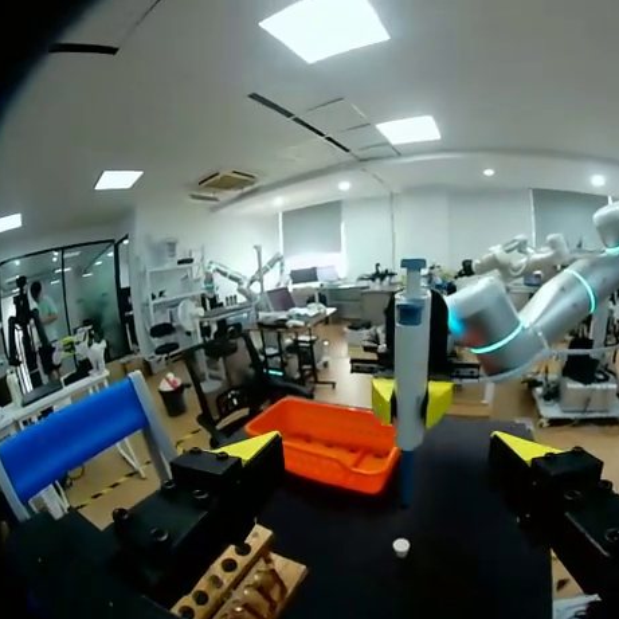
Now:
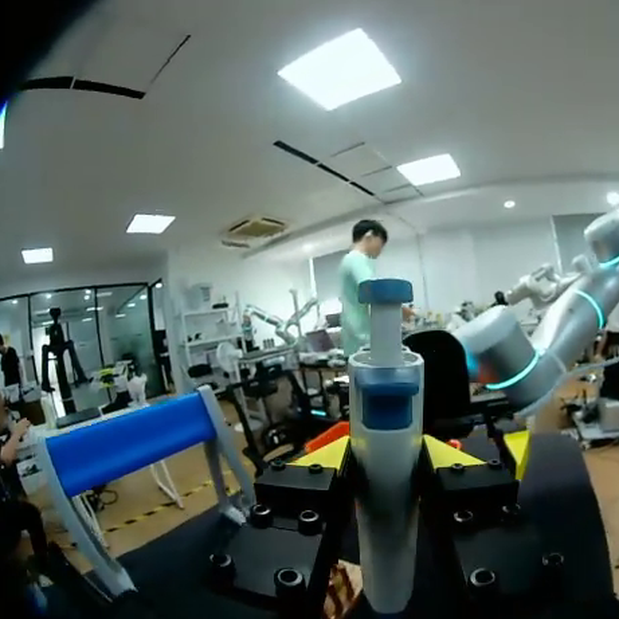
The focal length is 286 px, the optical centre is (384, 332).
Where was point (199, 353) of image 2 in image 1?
[162, 311]
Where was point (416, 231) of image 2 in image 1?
[390, 190]
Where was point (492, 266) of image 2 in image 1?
[464, 232]
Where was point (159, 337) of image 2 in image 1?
[124, 295]
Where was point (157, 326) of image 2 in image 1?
[123, 284]
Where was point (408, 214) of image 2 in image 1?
[383, 172]
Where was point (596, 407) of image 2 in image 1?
[557, 386]
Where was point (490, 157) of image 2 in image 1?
[474, 125]
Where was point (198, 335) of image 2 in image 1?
[162, 292]
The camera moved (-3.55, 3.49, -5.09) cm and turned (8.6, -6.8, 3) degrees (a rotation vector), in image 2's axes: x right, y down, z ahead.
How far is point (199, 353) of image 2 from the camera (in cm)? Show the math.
In image 1: (162, 311)
Lens distortion: too large to triangulate
Depth by eye: about 396.5 cm
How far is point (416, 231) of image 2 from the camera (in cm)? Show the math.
In image 1: (390, 190)
Lens distortion: too large to triangulate
Depth by eye: about 521.7 cm
